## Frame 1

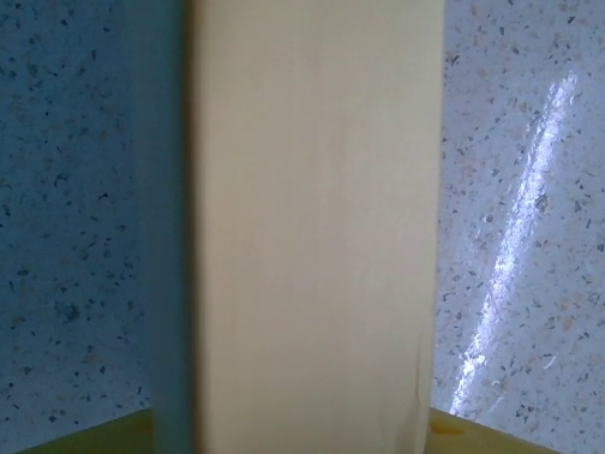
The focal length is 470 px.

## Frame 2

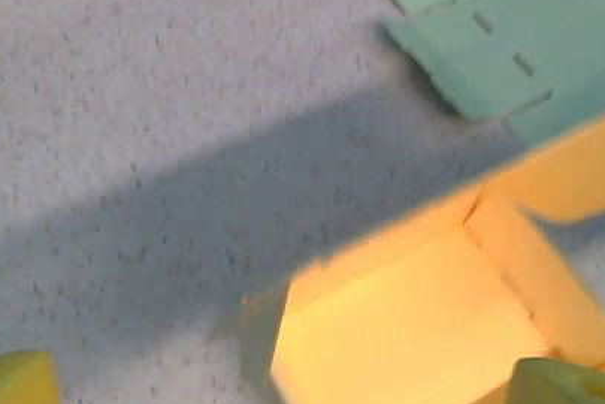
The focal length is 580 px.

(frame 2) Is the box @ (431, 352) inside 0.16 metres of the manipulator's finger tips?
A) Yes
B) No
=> B
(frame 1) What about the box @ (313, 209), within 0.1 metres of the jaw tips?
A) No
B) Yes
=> B
